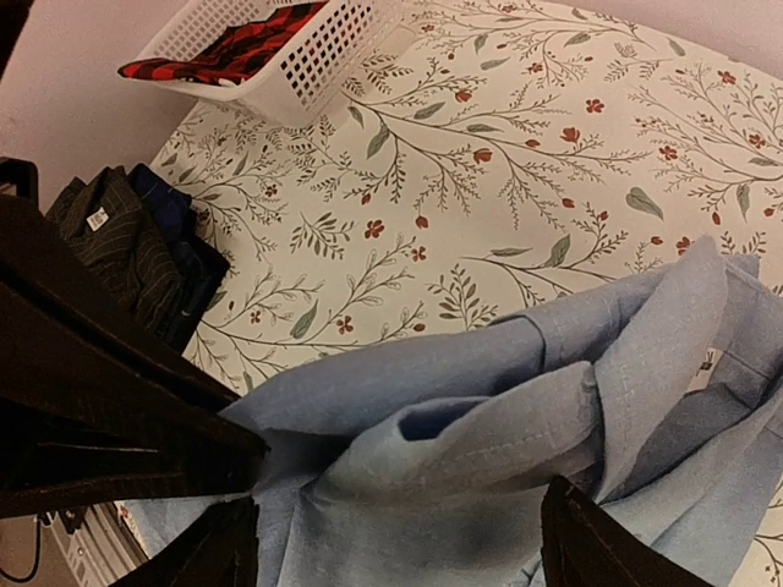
At which pixel can you see any shirt, and how far away, in meters? If it isn't there, say 'none'.

514,391, 0.082 m

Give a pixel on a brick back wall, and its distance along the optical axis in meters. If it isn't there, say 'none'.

none

Please report the left/right offset of the basket at pixel 324,55 from the gripper. I need it in meters. Digits only. Count left as positive. If it isn't there, say 'none'.

0.064

